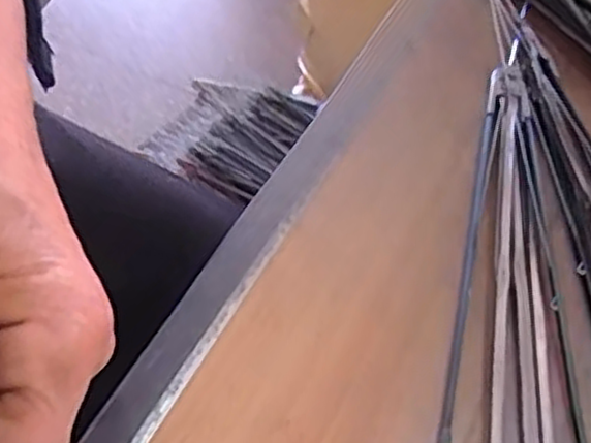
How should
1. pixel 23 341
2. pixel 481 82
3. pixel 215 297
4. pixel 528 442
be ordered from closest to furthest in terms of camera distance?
pixel 23 341
pixel 528 442
pixel 215 297
pixel 481 82

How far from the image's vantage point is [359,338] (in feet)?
0.825

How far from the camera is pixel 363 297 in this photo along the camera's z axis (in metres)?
0.263

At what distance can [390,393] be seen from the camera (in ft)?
0.777

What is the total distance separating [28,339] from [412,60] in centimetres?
21.8

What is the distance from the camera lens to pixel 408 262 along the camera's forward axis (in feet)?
0.885

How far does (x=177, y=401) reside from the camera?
231 millimetres

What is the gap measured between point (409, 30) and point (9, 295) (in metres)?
0.229

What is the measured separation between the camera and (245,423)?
228mm

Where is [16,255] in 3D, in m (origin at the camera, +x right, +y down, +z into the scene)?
(-0.065, 0.008, 0.183)

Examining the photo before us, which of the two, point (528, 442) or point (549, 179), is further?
point (549, 179)

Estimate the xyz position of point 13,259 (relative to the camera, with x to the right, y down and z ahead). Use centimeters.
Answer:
(-6.5, 0.9, 18.2)

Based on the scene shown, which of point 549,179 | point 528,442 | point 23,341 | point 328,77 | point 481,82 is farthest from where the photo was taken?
point 328,77

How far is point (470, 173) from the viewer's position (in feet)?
0.965

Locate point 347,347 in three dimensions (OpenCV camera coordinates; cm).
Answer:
(1.7, 4.0, 24.9)

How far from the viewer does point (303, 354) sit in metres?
0.245

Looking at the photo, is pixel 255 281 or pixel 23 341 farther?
pixel 255 281

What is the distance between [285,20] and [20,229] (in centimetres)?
119.9

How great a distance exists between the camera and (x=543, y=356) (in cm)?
24.3

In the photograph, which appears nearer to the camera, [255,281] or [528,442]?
[528,442]

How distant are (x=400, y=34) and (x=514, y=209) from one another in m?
0.109

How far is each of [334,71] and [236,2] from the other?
37.5 centimetres

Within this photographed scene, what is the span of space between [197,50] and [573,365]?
3.517 feet
